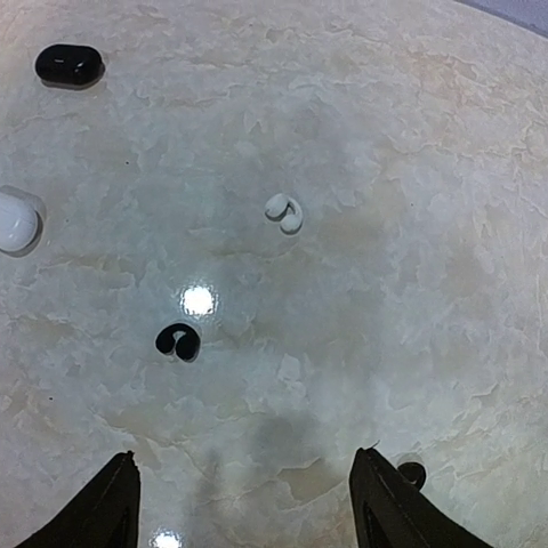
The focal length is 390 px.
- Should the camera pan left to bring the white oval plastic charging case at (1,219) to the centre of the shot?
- yes
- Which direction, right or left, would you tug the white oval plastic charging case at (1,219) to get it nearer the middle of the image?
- right
